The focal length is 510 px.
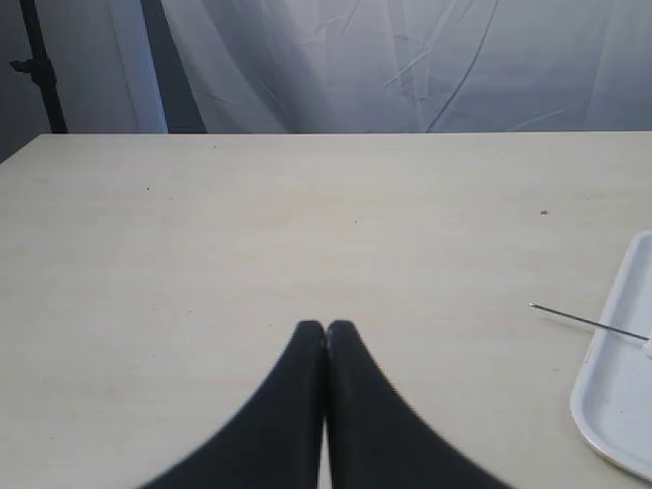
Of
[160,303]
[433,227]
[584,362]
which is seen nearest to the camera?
[584,362]

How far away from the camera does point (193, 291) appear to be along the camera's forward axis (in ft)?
1.342

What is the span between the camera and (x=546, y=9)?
2.048 feet

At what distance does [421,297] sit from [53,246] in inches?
12.90

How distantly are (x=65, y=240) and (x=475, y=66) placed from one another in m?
0.527

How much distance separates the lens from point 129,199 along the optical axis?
53.0 cm

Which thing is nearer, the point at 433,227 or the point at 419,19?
the point at 433,227

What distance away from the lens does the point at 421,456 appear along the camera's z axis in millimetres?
68

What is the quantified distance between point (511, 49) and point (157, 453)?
2.001ft

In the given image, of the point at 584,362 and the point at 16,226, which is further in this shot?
the point at 16,226

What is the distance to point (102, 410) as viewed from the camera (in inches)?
12.64

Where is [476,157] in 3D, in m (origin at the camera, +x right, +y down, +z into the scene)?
(0.174, -0.100, 0.593)

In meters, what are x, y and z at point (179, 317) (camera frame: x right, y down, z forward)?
(-0.109, 0.054, 0.385)

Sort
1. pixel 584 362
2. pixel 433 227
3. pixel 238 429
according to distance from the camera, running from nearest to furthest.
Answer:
pixel 238 429
pixel 584 362
pixel 433 227

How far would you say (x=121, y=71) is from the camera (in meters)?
0.752

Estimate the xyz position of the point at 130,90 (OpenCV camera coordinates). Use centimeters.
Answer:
(-29.5, -23.3, 76.8)

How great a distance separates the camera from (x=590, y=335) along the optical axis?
0.364m

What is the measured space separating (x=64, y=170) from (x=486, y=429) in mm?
521

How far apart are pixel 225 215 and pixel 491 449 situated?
1.031 feet

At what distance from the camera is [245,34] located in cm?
67.4

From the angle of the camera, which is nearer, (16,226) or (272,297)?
(272,297)

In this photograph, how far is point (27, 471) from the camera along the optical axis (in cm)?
28.9

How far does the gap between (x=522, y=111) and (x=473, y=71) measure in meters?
0.095
